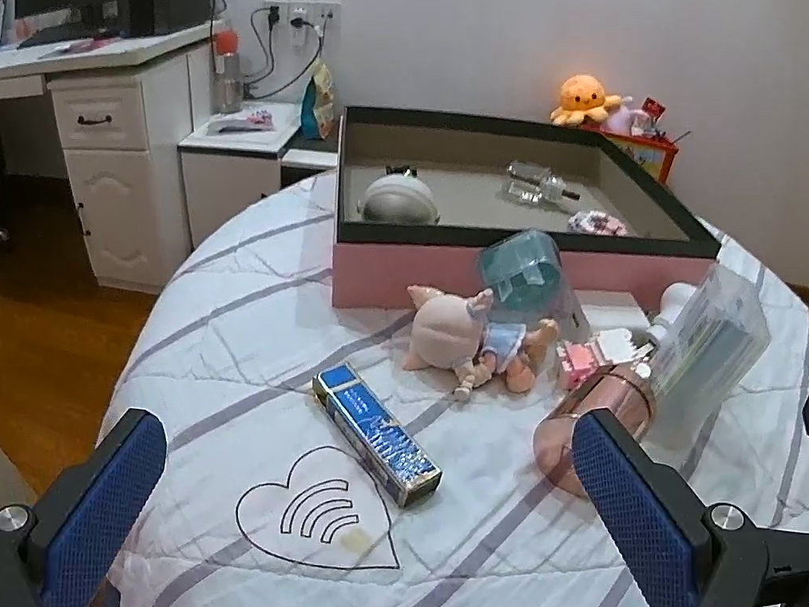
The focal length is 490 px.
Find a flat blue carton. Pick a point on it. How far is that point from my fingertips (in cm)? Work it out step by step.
Where the fingertips would meet: pixel (363, 399), depth ≈ 13.1 cm
Flat blue carton: pixel (377, 434), depth ≈ 21.1 cm
Ahead = object depth - fingertip depth = 21.1 - 13.1 = 8.0 cm
Right of the fingertips ≈ 0.6 cm
Down from the fingertips ≈ 3.8 cm
Distance = √(ahead² + right² + down²) = √(8.0² + 0.6² + 3.8²) = 8.9 cm
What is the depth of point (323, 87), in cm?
133.7
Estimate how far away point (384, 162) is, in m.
0.481
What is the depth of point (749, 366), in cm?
17.9
